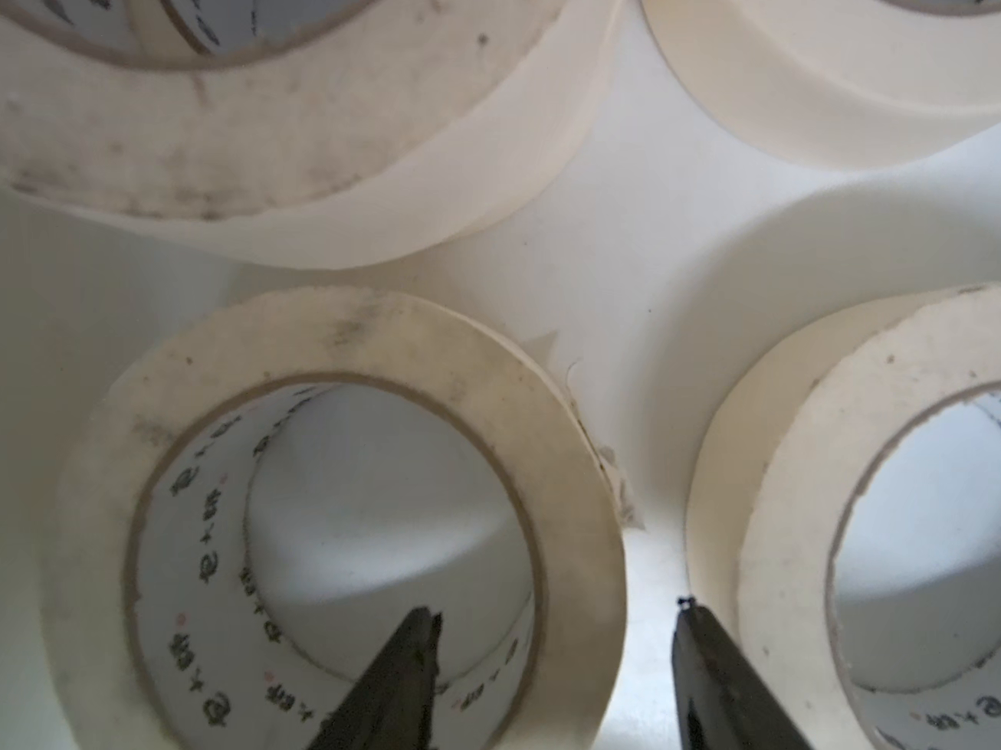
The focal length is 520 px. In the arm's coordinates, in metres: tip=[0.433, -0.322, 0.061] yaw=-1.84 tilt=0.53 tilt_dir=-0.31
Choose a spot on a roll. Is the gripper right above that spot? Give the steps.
Roll: pixel (859, 27)
Where the gripper would land: (566, 626)
Offset right in the picture ≈ 0.059 m
Offset up in the picture ≈ 0.110 m
Picture right, in the arm's axes = (cos(yaw), sin(yaw)) = (cos(-1.84), sin(-1.84)) = (-0.266, -0.964)
Picture up, in the arm's axes = (-sin(yaw), cos(yaw)) = (0.964, -0.266)
Move = offset right · picture right + offset up · picture up = 0.059 · (-0.266, -0.964) + 0.110 · (0.964, -0.266) = (0.090, -0.086) m
New position = tip + move = (0.433, -0.322) + (0.090, -0.086) = (0.523, -0.408) m
Length of the move = √(0.090² + (-0.086)²) = 0.124 m
Lined up (within 0.02 m)? 0.124 ≥ 0.02, so no
